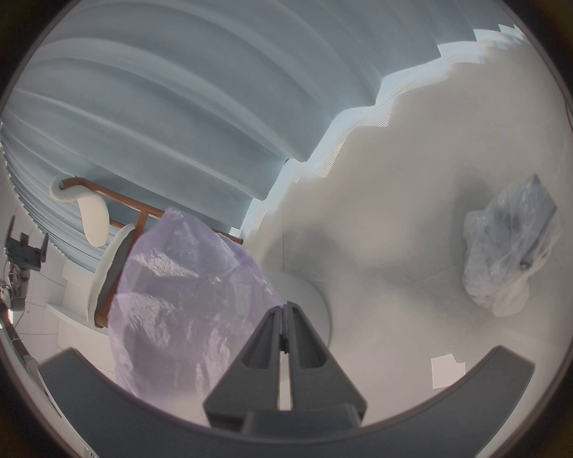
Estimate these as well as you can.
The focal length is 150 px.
The depth of the point at (x=300, y=260) is 13 inches.
Looking through the camera, the point at (x=197, y=208) is about 21 inches away.
Seen from the camera, the point at (x=303, y=156) lies at a depth of 15 inches.
Between the point at (x=339, y=287) and the point at (x=323, y=214), the one closer to the camera is the point at (x=339, y=287).
From the lens, the point at (x=312, y=224) is about 13 inches away.
The z-distance from the camera to the point at (x=210, y=213) is 22 inches.
